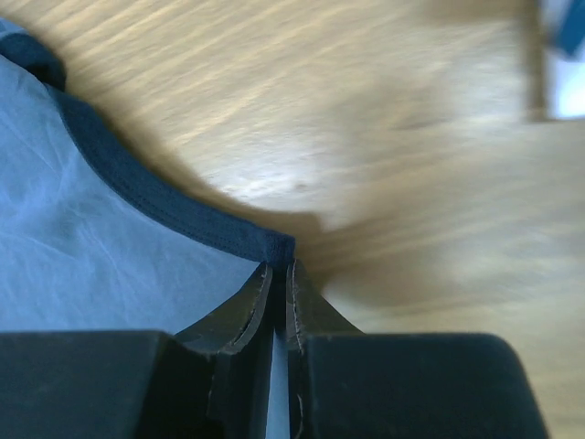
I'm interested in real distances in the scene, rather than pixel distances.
The spot at (23, 45) from the spot at (544, 101), distance? Write numbers in words.
twenty-two centimetres
If I'm looking through this camera, how far away is the spot at (199, 160)? Write numbers in words.
sixteen centimetres
I'm wondering how far the spot at (199, 160) is from the spot at (82, 180). Write numbers in words.
six centimetres
Which one is more distant from the lens: the spot at (382, 165) or the spot at (23, 45)?
the spot at (23, 45)
Need depth of the spot at (82, 180) from the camera. Write numbers in words.
seventeen centimetres
